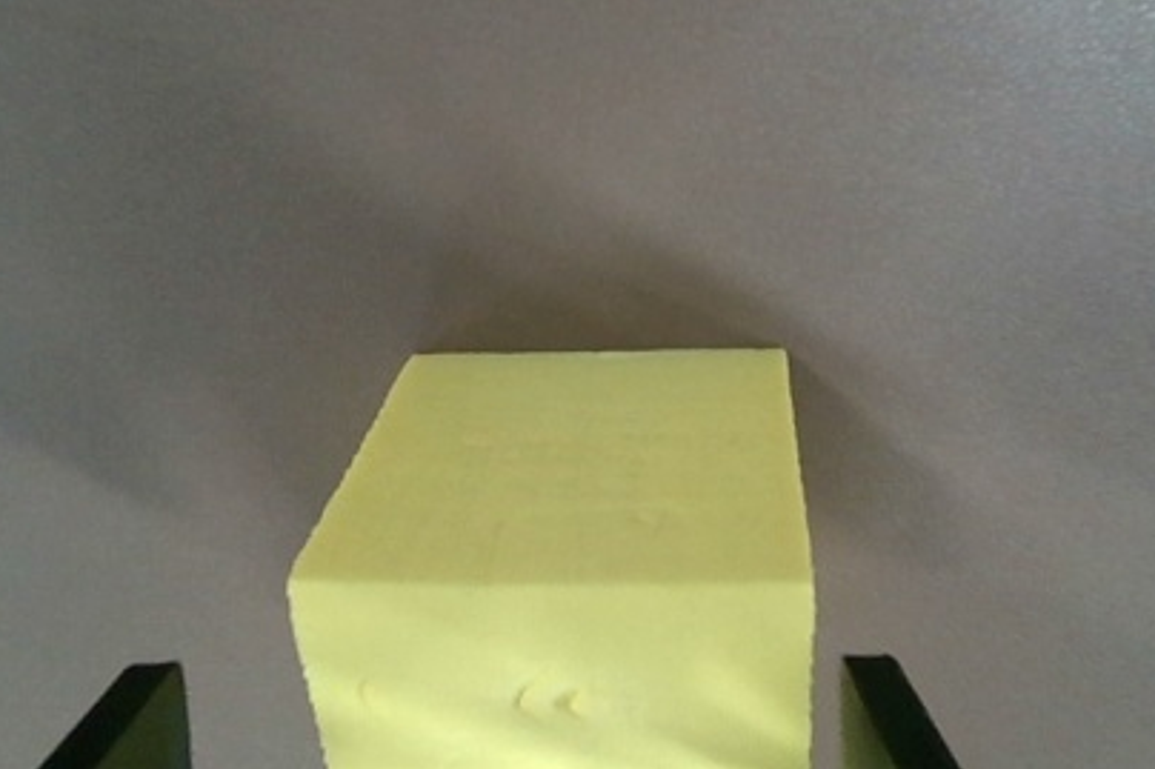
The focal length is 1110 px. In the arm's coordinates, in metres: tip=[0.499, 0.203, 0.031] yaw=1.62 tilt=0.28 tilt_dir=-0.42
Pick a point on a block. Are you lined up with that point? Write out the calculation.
Block: at (564, 644)
Where the gripper would land: (514, 678)
Offset right in the picture ≈ 0.011 m
Offset up in the picture ≈ 0.026 m
Picture right, in the arm's axes = (cos(yaw), sin(yaw)) = (cos(1.62), sin(1.62)) = (-0.049, 0.999)
Picture up, in the arm's axes = (-sin(yaw), cos(yaw)) = (-0.999, -0.049)
Move = offset right × picture right + offset up × picture up = 0.011 × (-0.049, 0.999) + 0.026 × (-0.999, -0.049) = (-0.027, 0.010) m
Target = tip + move = (0.499, 0.203) + (-0.027, 0.010) = (0.472, 0.213) m
Distance to move = √((-0.027)² + 0.010²) = 0.029 m
Lined up (within 0.02 m)? 0.029 ≥ 0.02, so no
